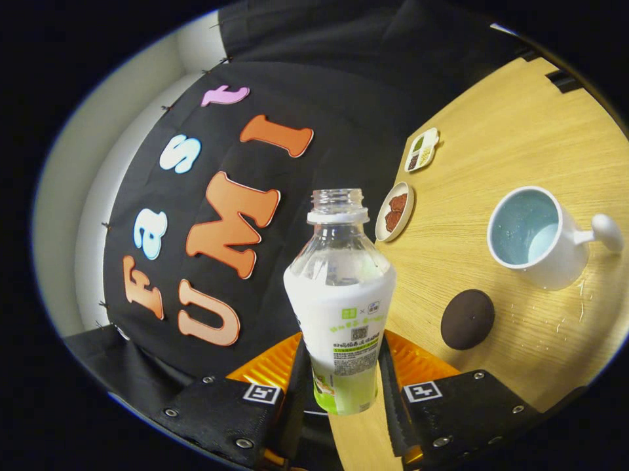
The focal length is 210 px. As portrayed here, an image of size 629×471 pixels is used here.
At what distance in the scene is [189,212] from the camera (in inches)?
28.92

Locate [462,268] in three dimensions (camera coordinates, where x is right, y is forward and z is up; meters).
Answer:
(0.240, 0.288, -0.061)

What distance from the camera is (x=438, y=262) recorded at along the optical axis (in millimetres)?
354

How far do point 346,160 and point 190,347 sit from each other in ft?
3.595

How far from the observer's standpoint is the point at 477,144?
1.112 feet

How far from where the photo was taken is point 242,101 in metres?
0.786

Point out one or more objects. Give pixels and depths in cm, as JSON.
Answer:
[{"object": "wooden table", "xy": [508, 157], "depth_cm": 23.8}]

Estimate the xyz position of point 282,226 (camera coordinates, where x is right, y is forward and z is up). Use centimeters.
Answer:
(-11.2, 73.2, 3.8)

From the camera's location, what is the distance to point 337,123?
780mm

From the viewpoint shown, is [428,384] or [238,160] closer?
[428,384]

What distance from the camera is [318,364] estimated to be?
4.31 inches

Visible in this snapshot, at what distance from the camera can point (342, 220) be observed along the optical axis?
0.316 feet

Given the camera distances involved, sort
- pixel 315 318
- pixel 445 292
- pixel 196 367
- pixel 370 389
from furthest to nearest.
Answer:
pixel 196 367 > pixel 445 292 > pixel 370 389 > pixel 315 318

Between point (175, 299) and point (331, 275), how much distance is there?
88.7 cm

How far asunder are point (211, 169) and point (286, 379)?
0.867 metres

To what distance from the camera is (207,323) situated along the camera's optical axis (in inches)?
27.49

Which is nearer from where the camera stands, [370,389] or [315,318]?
[315,318]

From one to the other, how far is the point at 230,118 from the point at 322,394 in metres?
1.064
